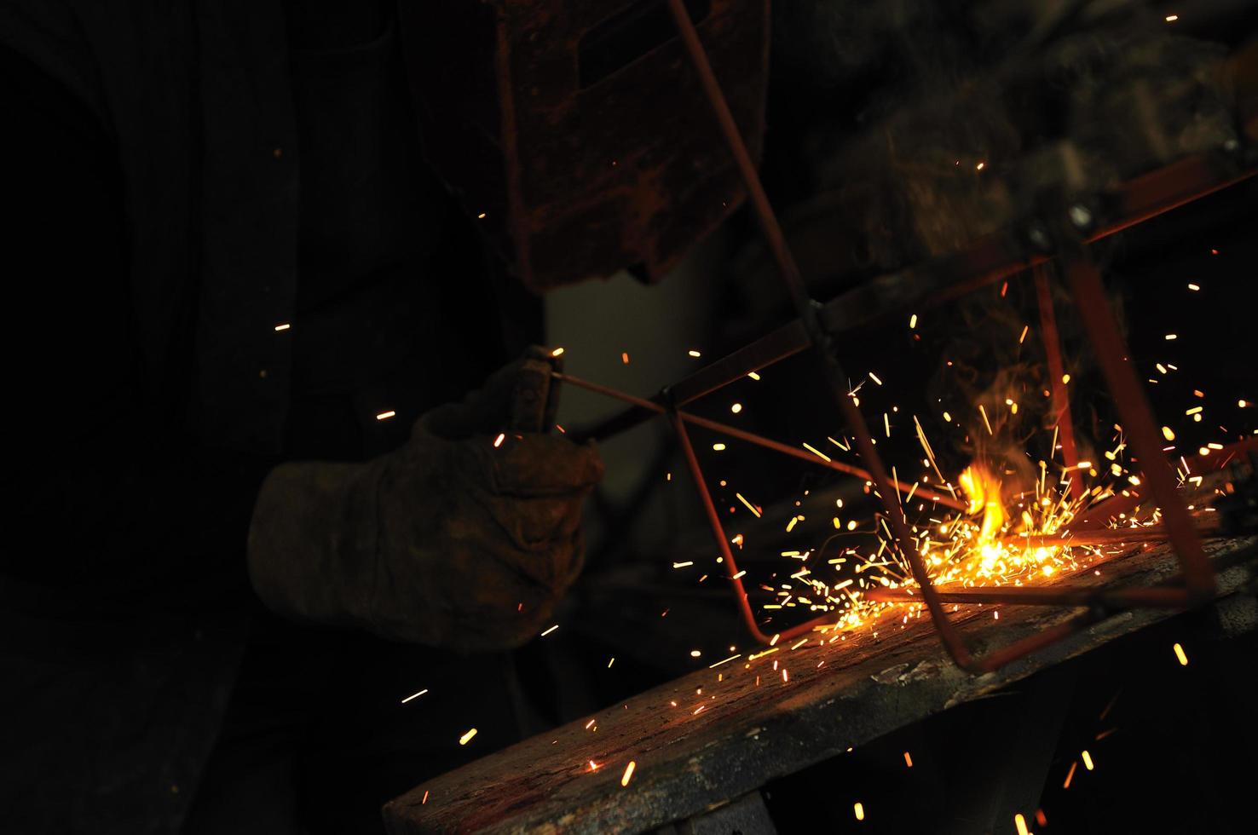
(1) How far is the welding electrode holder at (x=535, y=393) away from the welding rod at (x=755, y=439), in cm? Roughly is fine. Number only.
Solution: 14
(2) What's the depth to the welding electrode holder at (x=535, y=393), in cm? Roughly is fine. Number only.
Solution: 83
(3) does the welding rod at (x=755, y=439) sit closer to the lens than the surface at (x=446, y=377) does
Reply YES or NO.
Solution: YES
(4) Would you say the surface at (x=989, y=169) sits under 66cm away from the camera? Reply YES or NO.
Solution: NO
